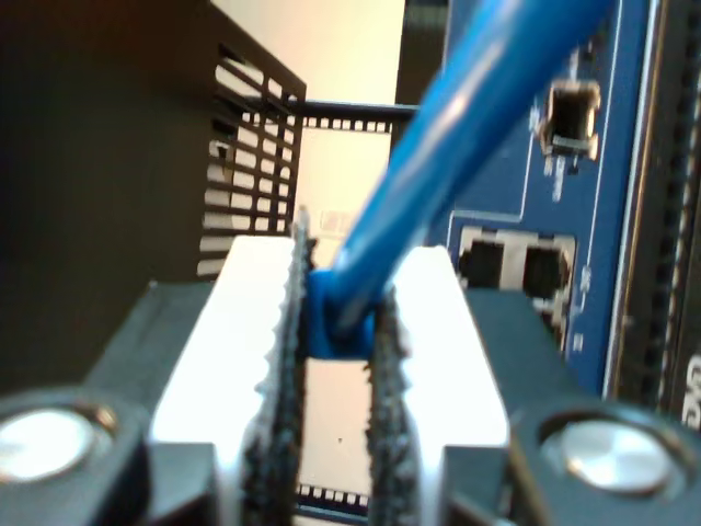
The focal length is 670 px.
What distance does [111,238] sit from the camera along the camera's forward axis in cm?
33.5

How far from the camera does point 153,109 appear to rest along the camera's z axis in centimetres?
35.9

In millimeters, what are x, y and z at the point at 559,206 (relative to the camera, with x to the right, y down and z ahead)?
(50, -13, 165)

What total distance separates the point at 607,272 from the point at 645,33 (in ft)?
0.186

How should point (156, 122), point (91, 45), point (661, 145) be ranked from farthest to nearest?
point (156, 122)
point (91, 45)
point (661, 145)

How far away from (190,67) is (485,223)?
0.922ft

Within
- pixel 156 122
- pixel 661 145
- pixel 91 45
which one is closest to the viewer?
pixel 661 145

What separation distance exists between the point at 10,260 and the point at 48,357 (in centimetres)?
5.4

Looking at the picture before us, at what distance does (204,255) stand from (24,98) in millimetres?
194

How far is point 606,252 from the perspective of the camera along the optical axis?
0.162 meters

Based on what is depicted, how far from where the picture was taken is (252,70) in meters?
0.509

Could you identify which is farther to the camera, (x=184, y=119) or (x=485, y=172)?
(x=184, y=119)

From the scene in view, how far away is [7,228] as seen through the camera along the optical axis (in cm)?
26.1

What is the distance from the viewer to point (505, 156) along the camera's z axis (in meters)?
0.167

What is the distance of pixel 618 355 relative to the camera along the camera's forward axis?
0.154 metres

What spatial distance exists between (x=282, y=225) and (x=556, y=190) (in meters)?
0.491

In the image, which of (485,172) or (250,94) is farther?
(250,94)

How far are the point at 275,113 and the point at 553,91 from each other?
43.7 cm

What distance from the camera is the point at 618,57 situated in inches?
6.32

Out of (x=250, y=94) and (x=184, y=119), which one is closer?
(x=184, y=119)

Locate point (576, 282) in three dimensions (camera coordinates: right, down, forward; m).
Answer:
(0.053, 0.005, 0.164)

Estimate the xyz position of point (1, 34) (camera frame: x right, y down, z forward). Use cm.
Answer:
(-13.1, -8.3, 24.7)

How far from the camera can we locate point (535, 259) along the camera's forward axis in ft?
0.547
